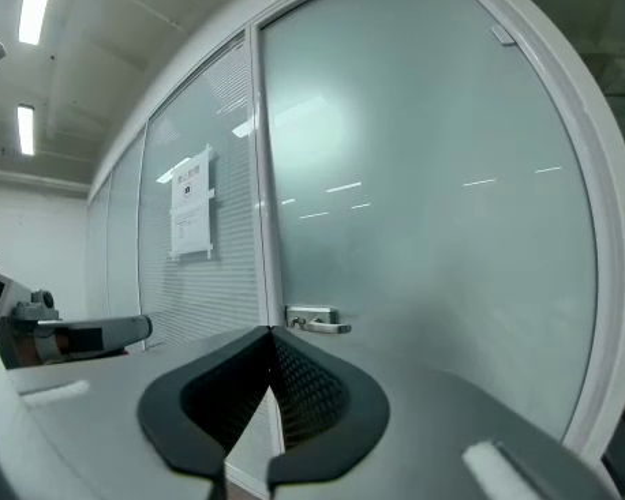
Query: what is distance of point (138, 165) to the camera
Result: It's about 104.9 cm away.
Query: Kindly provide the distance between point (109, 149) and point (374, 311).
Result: Straight line: 304.6 cm.
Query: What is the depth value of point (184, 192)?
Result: Looks like 76.8 cm.
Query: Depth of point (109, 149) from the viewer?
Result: The camera is 155.1 cm from point (109, 149).
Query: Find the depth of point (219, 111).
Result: I'd say 69.0 cm.
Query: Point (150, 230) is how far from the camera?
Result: 92.0 cm from the camera.
